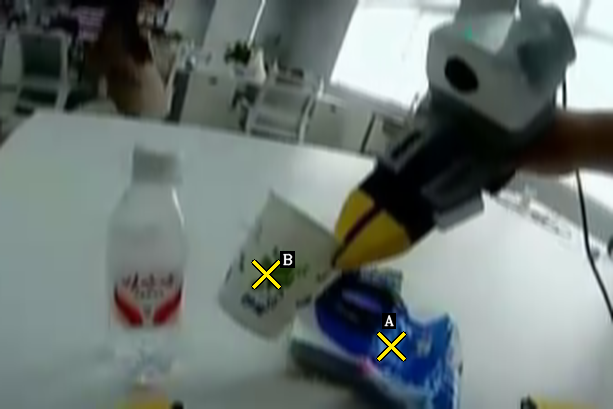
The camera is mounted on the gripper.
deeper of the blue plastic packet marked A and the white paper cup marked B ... The blue plastic packet
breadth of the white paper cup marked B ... 5.4 centimetres
